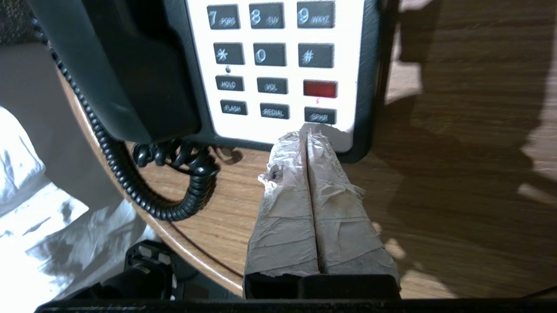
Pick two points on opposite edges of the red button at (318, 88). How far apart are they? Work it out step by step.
Physical span ≈ 1.4 cm
Edge pixels: (304, 88), (336, 89)
Span in the image = √((336 - 304)² + (89 - 88)²) = 32 px
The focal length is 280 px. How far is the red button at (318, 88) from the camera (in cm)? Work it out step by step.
Depth = focal length · physical span / span in the image = 280 · 1.4 / 32 = 12.2 cm
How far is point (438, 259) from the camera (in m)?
0.175
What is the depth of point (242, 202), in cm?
21.3
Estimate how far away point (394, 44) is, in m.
0.131
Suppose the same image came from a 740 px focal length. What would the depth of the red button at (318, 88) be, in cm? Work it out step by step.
Depth = focal length · physical span / span in the image = 740 · 1.4 / 32 = 32.4 cm
